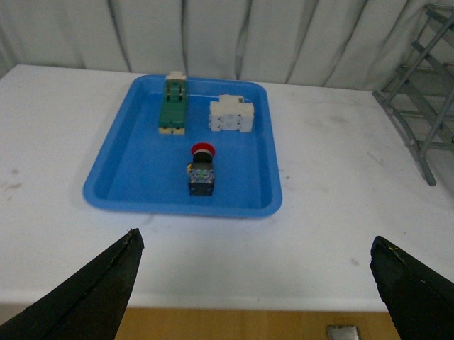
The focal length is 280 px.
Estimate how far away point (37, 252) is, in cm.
33.4
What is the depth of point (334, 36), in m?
0.553
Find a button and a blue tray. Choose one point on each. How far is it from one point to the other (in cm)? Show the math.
Button: at (202, 171), depth: about 39.9 cm
Blue tray: at (135, 171), depth: about 43.3 cm
Gap across the image: about 10.5 cm
Depth gap = 43.3 - 39.9 = 3.4 cm
Straight-line distance = sqrt(gap across the image^2 + depth gap^2) = sqrt(10.5^2 + 3.4^2) = 11.0 cm
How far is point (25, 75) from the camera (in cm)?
58.5
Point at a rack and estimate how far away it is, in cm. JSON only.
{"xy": [418, 93], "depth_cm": 52.3}
